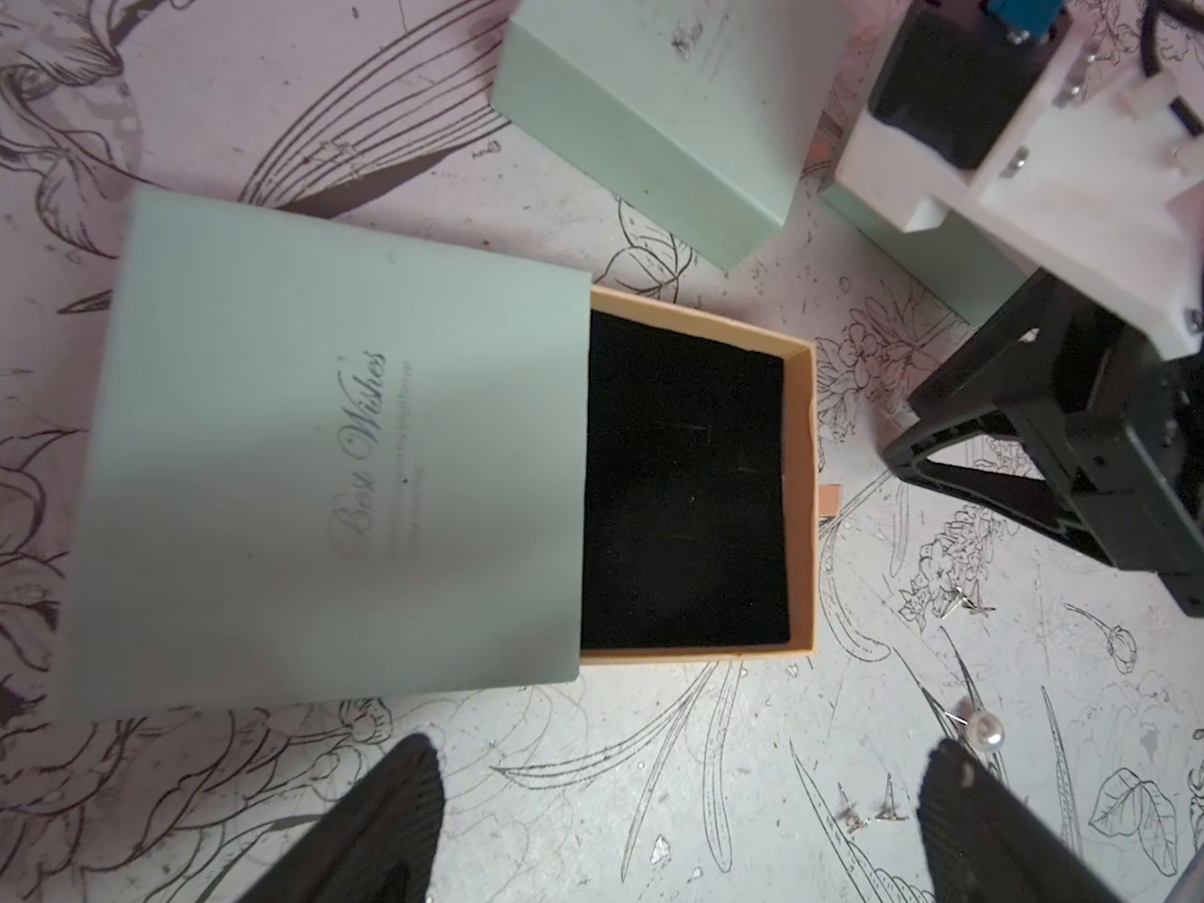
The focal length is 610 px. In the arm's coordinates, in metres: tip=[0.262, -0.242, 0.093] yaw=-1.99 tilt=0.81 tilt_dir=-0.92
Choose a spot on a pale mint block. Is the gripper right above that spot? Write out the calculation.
Pale mint block: at (332, 497)
Going straight down, the gripper lands at: (548, 687)
Gap right in the image: about -0.054 m
Gap up in the image: about 0.044 m
Image right, in the arm's axes = (cos(yaw), sin(yaw)) = (cos(-1.99), sin(-1.99)) = (-0.407, -0.913)
Image up, in the arm's axes = (-sin(yaw), cos(yaw)) = (0.913, -0.407)
Move = gap right * image right + gap up * image up = -0.054 * (-0.407, -0.913) + 0.044 * (0.913, -0.407) = (0.062, 0.031) m
Goal = tip + move = (0.262, -0.242) + (0.062, 0.031) = (0.324, -0.211) m
Length of the move = sqrt(0.062^2 + 0.031^2) = 0.069 m
Lined up (within 0.02 m)? 0.069 >= 0.02, so no
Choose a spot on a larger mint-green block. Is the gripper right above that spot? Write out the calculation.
Larger mint-green block: at (674, 40)
Going straight down, the gripper lands at: (548, 687)
Gap right in the image: about 0.018 m
Gap up in the image: about 0.171 m
Image right, in the arm's axes = (cos(yaw), sin(yaw)) = (cos(-1.99), sin(-1.99)) = (-0.407, -0.913)
Image up, in the arm's axes = (-sin(yaw), cos(yaw)) = (0.913, -0.407)
Move = gap right * image right + gap up * image up = 0.018 * (-0.407, -0.913) + 0.171 * (0.913, -0.407) = (0.149, -0.086) m
Goal = tip + move = (0.262, -0.242) + (0.149, -0.086) = (0.411, -0.328) m
Length of the move = sqrt(0.149^2 + (-0.086)^2) = 0.172 m
Lined up (within 0.02 m)? 0.172 >= 0.02, so no
